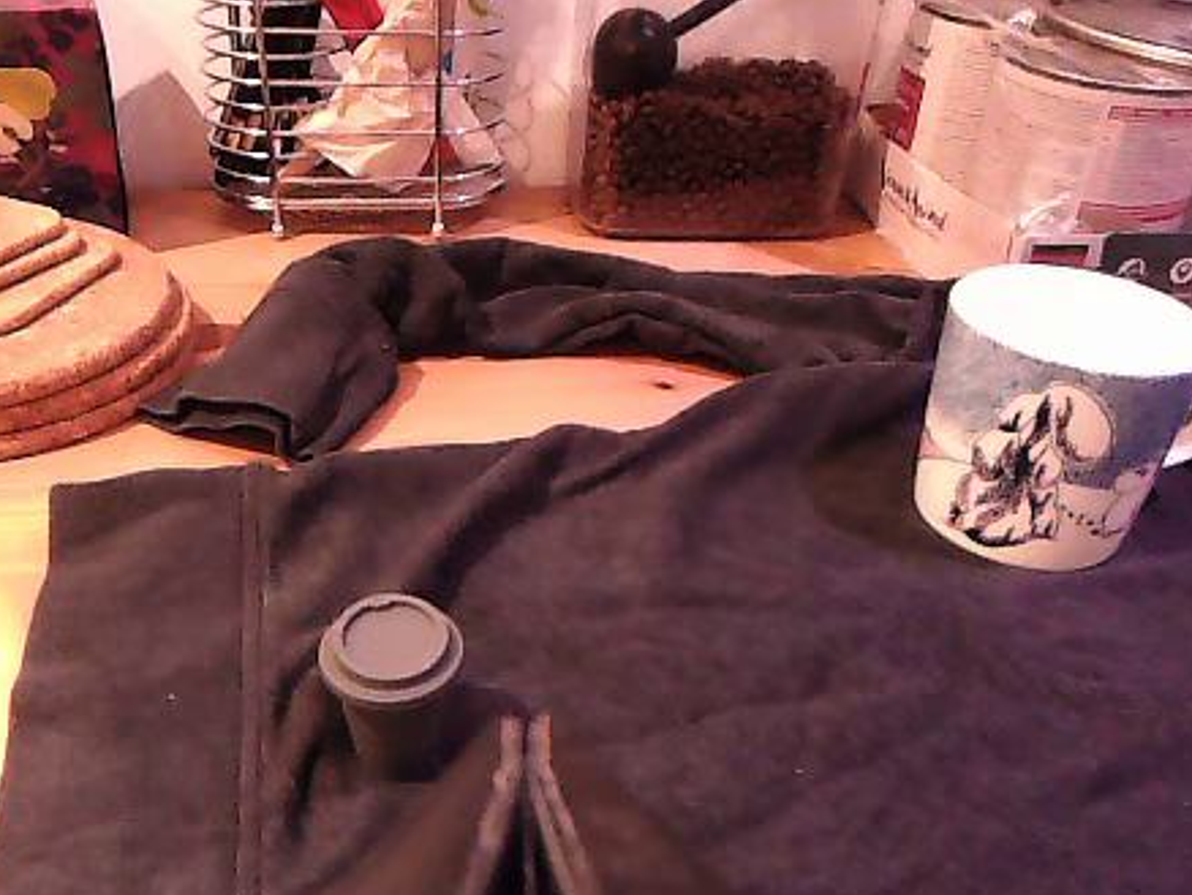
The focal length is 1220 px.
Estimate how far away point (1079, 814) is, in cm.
32.7
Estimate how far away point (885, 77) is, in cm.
70.3
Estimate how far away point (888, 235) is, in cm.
67.8
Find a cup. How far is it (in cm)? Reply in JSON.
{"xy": [1079, 382], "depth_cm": 38.2}
